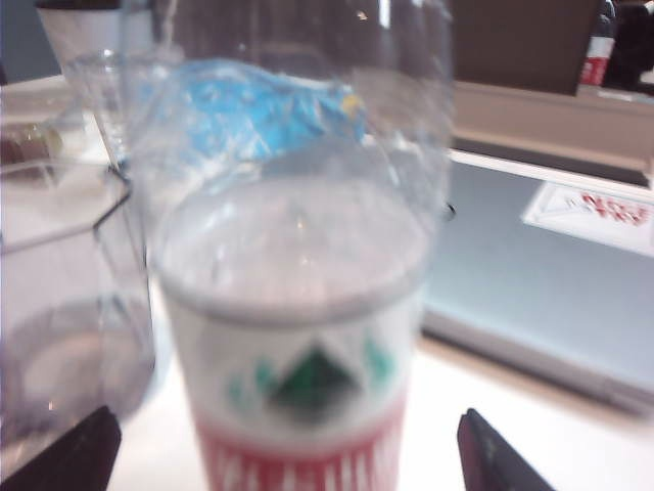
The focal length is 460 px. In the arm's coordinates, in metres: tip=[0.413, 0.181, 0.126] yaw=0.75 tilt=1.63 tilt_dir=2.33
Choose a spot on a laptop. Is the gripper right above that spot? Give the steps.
Laptop: at (553, 304)
Spot straight below the gripper: (289, 425)
Gap right in the picture ≈ 0.128 m
Gap up in the picture ≈ 0.143 m
Picture right, in the arm's axes = (cos(yaw), sin(yaw)) = (cos(0.75), sin(0.75)) = (0.732, 0.682)
Picture up, in the arm's axes = (-sin(yaw), cos(yaw)) = (-0.682, 0.732)
Move = gap right × picture right + gap up × picture up = 0.128 × (0.732, 0.682) + 0.143 × (-0.682, 0.732) = (-0.004, 0.192) m
New position = tip + move = (0.413, 0.181) + (-0.004, 0.192) = (0.409, 0.373) m
Length of the move = √((-0.004)² + 0.192²) = 0.192 m
Lined up (within 0.02 m)? 0.192 ≥ 0.02, so no
